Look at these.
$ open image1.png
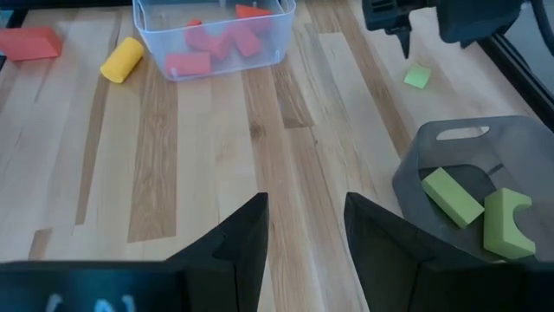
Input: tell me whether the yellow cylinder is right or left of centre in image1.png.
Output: left
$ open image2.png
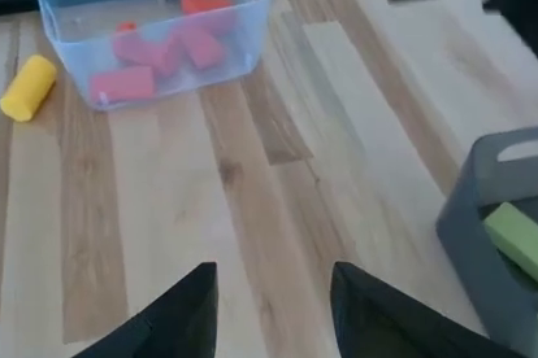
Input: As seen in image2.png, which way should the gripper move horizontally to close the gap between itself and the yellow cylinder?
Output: left
